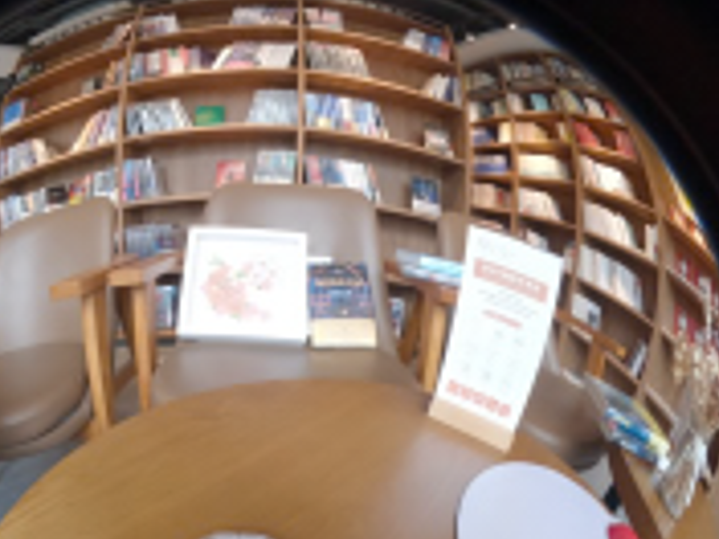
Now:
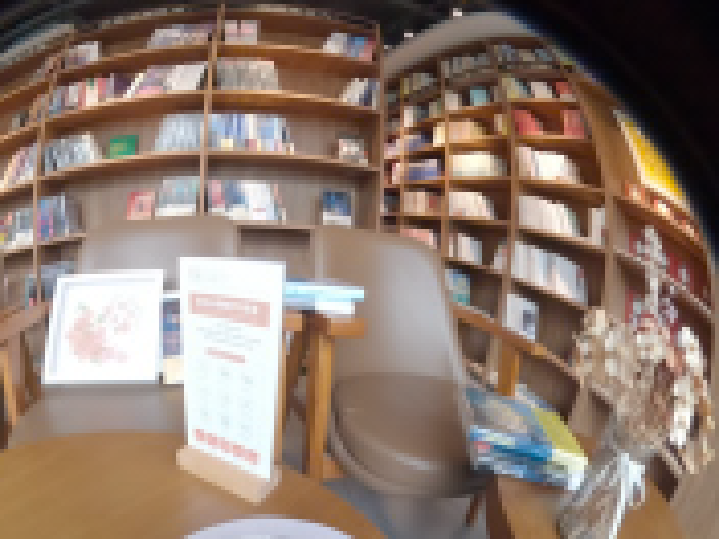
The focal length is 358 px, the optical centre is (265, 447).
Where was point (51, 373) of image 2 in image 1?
[186, 325]
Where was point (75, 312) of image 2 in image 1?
[210, 265]
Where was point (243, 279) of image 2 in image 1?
[529, 263]
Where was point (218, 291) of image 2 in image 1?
[506, 266]
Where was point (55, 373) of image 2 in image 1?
[191, 325]
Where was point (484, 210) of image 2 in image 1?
[551, 210]
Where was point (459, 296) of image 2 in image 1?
hidden
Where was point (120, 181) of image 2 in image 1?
[208, 150]
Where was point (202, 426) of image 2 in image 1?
[458, 379]
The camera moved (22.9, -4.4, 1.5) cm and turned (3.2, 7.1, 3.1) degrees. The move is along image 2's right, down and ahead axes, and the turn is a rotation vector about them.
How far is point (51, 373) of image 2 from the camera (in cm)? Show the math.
Same point in image 1: (186, 325)
Lens distortion: too large to triangulate
Depth by eye ≈ 73.8 cm
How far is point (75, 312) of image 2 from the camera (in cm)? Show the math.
Same point in image 1: (210, 265)
Lens distortion: too large to triangulate
Depth by eye ≈ 75.8 cm
